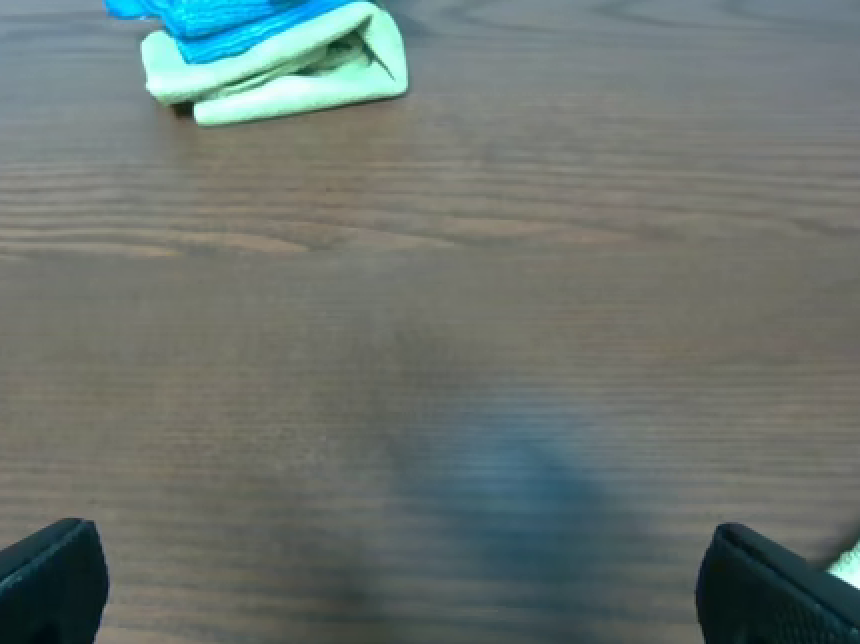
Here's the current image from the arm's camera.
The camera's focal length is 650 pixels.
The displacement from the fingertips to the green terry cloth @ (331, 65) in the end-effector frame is 3.8 cm to the left, 4.1 cm up and 34.9 cm forward.
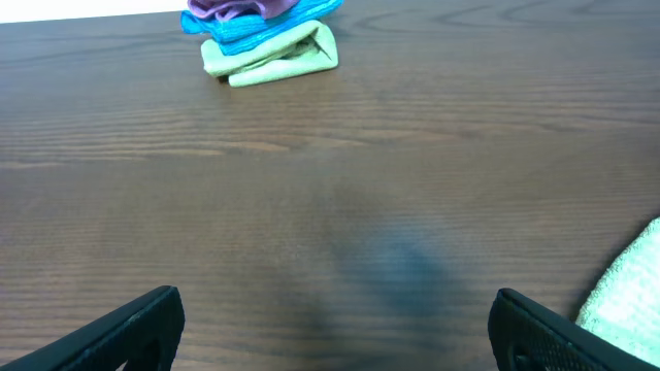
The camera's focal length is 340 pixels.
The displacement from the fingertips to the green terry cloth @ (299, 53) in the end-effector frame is 3.8 cm to the left, 4.0 cm up and 34.9 cm forward.
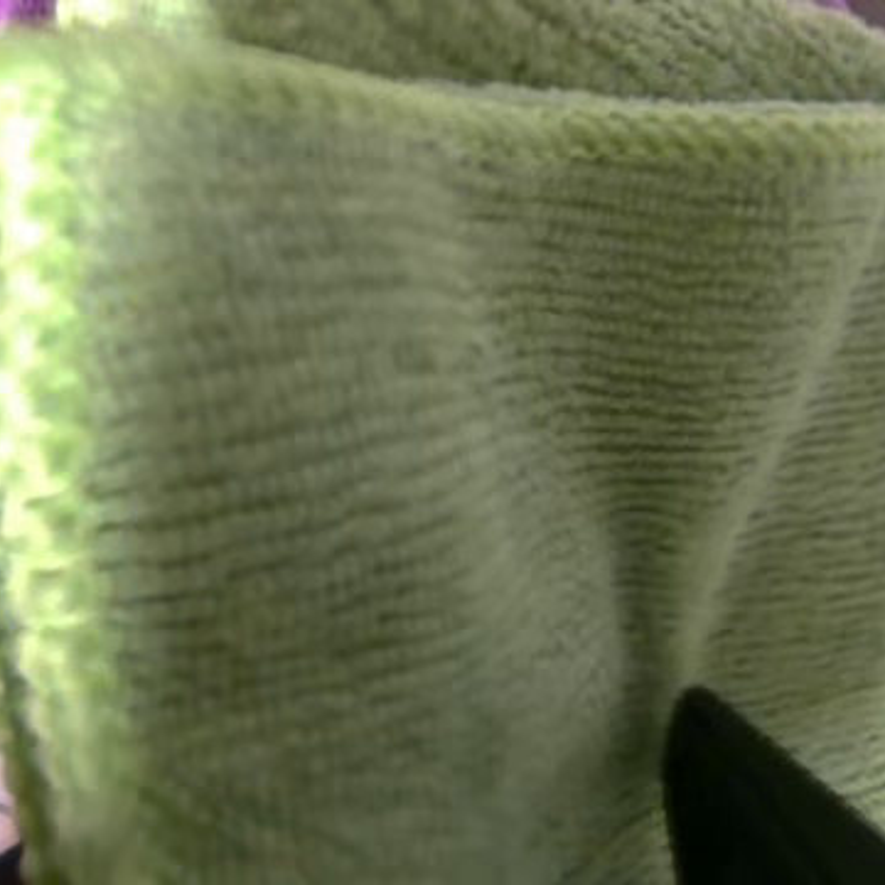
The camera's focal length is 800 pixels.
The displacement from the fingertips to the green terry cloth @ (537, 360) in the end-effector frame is 0.9 cm to the right, 4.5 cm up and 0.3 cm forward.
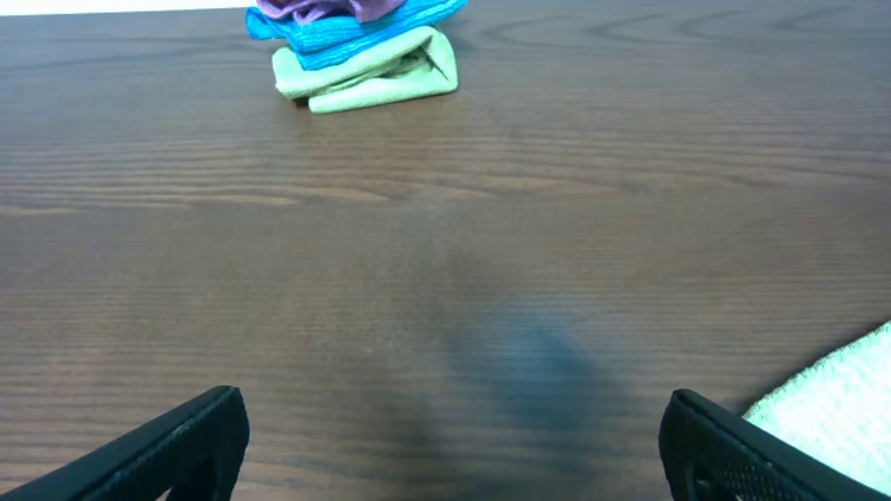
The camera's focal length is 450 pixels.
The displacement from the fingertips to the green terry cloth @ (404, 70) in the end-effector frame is 3.8 cm to the left, 4.1 cm up and 34.8 cm forward.
